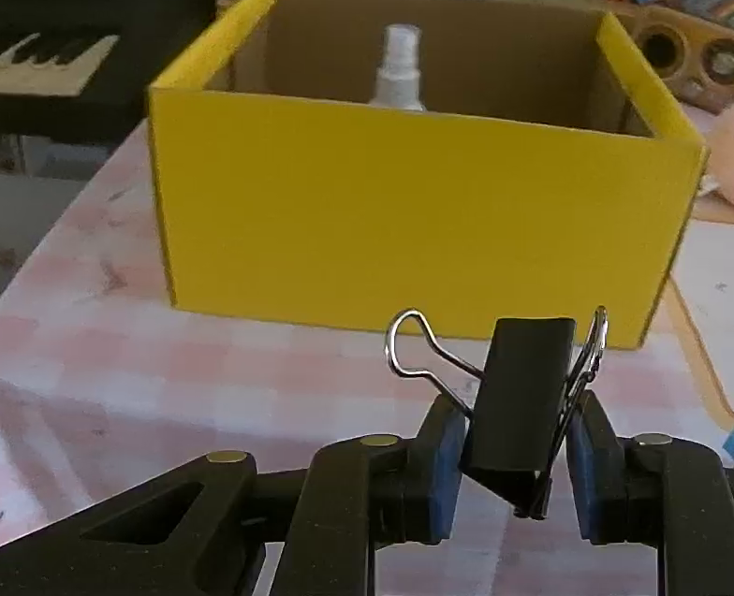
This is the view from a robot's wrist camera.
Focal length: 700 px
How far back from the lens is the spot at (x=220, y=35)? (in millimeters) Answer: Approximately 340 mm
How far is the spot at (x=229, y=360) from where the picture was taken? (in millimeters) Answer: Approximately 324 mm
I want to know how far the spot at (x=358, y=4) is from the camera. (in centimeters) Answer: Approximately 44.4 cm
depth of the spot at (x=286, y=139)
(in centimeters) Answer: Approximately 28.2 cm
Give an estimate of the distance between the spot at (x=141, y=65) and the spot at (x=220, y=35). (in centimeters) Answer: Approximately 26.1 cm
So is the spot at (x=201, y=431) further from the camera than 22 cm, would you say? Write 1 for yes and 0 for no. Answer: 1
